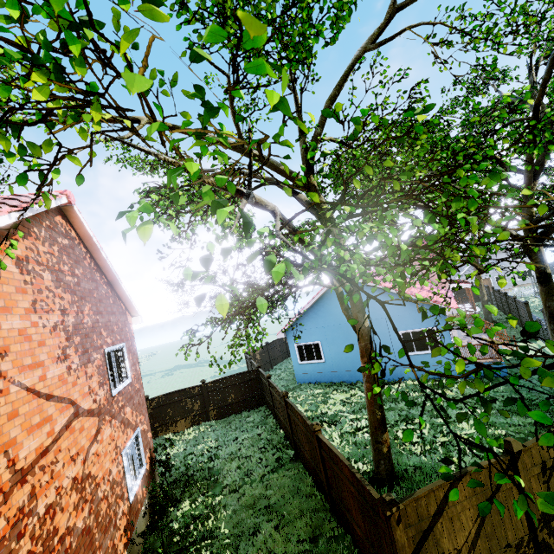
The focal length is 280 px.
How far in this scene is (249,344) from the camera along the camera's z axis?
8.62m

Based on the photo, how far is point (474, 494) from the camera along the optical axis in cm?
503

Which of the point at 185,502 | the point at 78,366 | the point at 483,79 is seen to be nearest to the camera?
the point at 78,366

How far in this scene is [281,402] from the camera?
11773 millimetres

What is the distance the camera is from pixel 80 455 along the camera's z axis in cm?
585

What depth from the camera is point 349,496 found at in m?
6.29

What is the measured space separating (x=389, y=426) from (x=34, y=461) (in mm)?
12108

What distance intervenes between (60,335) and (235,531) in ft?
23.1

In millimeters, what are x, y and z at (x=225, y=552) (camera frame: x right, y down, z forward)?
(-1318, 7053, 7086)

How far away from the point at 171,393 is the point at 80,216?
11716mm

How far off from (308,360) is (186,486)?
1056 cm

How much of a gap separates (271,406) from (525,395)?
11.4 m

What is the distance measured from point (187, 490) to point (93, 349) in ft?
22.4

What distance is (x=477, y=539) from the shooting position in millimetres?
4934

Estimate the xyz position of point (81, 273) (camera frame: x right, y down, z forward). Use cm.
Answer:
(-540, -11, 767)

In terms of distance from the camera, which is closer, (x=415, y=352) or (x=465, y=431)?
(x=465, y=431)

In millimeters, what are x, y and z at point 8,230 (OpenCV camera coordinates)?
(-4817, -830, 4965)

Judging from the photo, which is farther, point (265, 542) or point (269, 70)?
point (265, 542)

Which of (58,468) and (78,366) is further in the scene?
(78,366)

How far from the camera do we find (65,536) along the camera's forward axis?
4871mm

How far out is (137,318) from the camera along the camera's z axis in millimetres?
11641

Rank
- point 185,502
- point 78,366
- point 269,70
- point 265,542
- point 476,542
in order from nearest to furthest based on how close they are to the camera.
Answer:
point 269,70, point 476,542, point 78,366, point 265,542, point 185,502

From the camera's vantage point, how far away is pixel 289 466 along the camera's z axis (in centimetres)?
1034
